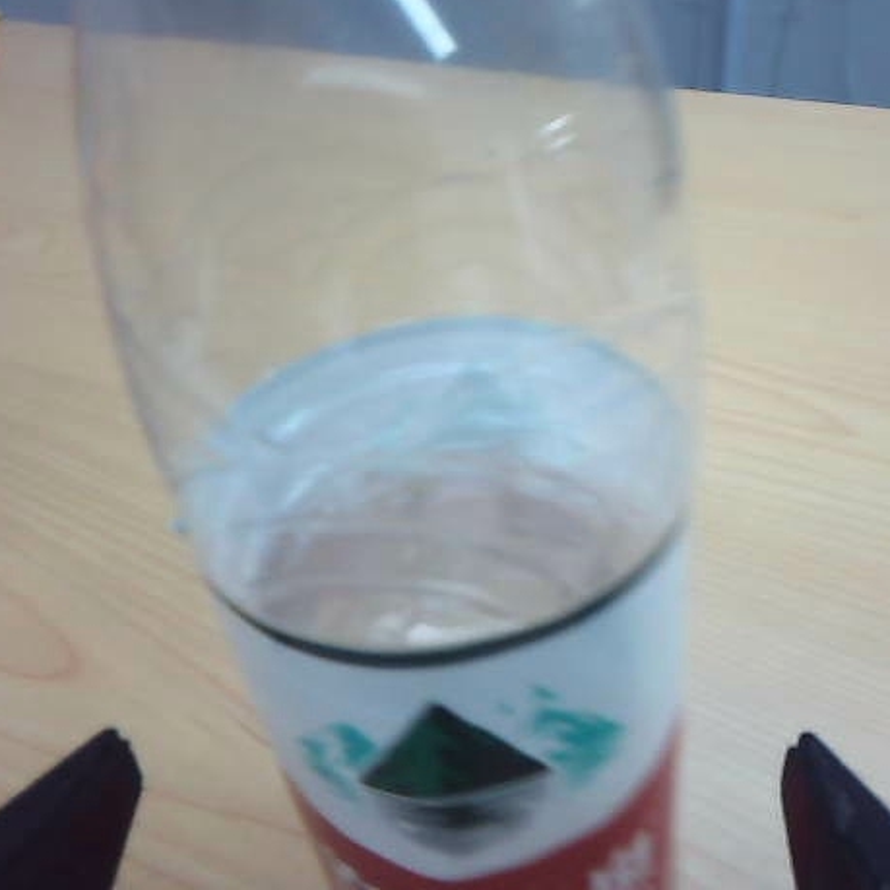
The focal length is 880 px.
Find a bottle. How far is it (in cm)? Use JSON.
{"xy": [382, 181], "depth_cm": 53.1}
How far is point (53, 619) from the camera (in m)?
0.262
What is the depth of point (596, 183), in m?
0.519
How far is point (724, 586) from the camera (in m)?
0.261
